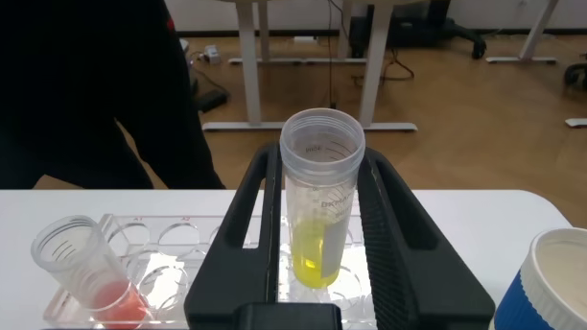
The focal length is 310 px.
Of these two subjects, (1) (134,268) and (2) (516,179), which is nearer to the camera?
(1) (134,268)

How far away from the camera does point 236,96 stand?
2030 millimetres

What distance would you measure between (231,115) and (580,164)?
1825 millimetres

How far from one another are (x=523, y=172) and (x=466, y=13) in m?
2.026

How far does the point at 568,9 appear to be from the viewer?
2847 millimetres

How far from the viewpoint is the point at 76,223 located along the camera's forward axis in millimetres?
168

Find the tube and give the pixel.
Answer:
[319,220]

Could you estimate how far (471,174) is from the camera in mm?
1443

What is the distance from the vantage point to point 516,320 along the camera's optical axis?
20.8 centimetres

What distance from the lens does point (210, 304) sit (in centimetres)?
7.1

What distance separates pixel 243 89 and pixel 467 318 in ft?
7.012

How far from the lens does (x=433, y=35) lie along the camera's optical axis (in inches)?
102.31

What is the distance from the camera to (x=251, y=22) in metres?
1.369

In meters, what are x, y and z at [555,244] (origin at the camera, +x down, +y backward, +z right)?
(0.050, -0.193, 0.165)

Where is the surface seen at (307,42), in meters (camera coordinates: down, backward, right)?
(-1.090, -2.787, 0.124)

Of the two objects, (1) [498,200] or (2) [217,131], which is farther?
(2) [217,131]

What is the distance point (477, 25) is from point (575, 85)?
1.089 metres

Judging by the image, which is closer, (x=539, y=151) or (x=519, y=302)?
(x=519, y=302)
